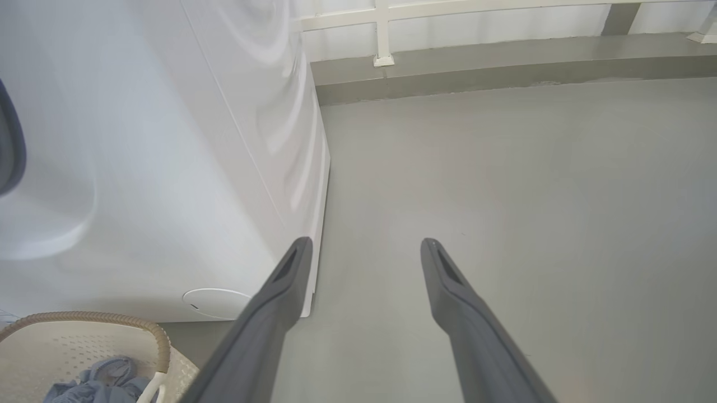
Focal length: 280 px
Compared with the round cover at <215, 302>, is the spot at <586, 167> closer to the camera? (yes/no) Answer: No
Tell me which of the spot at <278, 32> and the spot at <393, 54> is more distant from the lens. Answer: The spot at <393, 54>
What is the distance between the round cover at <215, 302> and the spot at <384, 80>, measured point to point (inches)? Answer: Roughly 30 inches
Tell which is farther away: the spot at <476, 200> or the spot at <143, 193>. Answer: The spot at <476, 200>
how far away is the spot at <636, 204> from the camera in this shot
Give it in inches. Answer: Roughly 19 inches
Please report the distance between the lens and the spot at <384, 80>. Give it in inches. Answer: Roughly 33 inches
